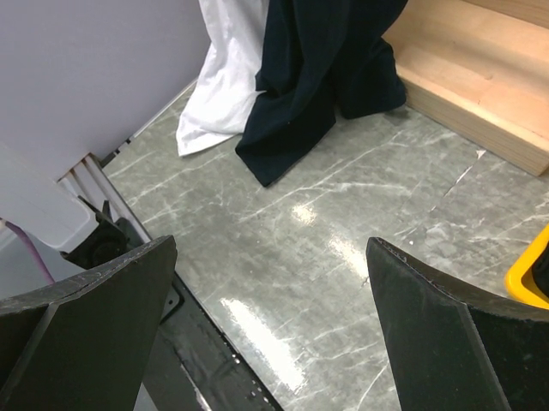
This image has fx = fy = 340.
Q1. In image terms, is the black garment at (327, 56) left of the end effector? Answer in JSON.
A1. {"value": false}

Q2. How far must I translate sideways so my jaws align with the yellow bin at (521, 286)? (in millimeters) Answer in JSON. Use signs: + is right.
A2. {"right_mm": 236}

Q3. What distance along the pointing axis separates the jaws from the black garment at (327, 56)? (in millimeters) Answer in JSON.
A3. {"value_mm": 337}

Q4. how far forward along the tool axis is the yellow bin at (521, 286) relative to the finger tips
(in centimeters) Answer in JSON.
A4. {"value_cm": 6.5}

